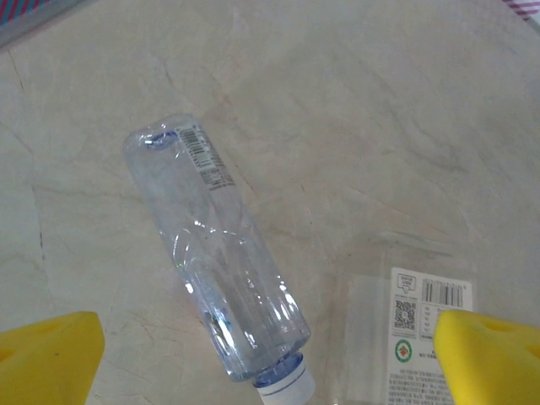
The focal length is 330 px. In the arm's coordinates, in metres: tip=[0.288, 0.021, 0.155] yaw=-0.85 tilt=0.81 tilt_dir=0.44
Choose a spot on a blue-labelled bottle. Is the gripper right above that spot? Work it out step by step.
Blue-labelled bottle: at (257, 328)
Going straight down, the gripper lands at: (217, 320)
Offset right in the image ≈ 0.022 m
Offset up in the image ≈ -0.004 m
Image right, in the arm's axes = (cos(yaw), sin(yaw)) = (cos(-0.85), sin(-0.85)) = (0.660, -0.751)
Image up, in the arm's axes = (-sin(yaw), cos(yaw)) = (0.751, 0.660)
Move = offset right · image right + offset up · image up = 0.022 · (0.660, -0.751) + (-0.004) · (0.751, 0.660) = (0.012, -0.019) m
Goal = tip + move = (0.288, 0.021) + (0.012, -0.019) = (0.300, 0.002) m
Distance to move = √(0.012² + (-0.019)²) = 0.022 m
Lined up (within 0.02 m)? 0.022 ≥ 0.02, so no
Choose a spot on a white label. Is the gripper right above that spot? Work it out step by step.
White label: at (207, 160)
Going straight down, the gripper lands at: (217, 320)
Offset right in the image ≈ -0.012 m
Offset up in the image ≈ 0.088 m
Image right, in the arm's axes = (cos(yaw), sin(yaw)) = (cos(-0.85), sin(-0.85)) = (0.660, -0.751)
Image up, in the arm's axes = (-sin(yaw), cos(yaw)) = (0.751, 0.660)
Move = offset right · image right + offset up · image up = -0.012 · (0.660, -0.751) + 0.088 · (0.751, 0.660) = (0.058, 0.067) m
Goal = tip + move = (0.288, 0.021) + (0.058, 0.067) = (0.346, 0.088) m
Distance to move = √(0.058² + 0.067²) = 0.089 m
Lined up (within 0.02 m)? 0.089 ≥ 0.02, so no
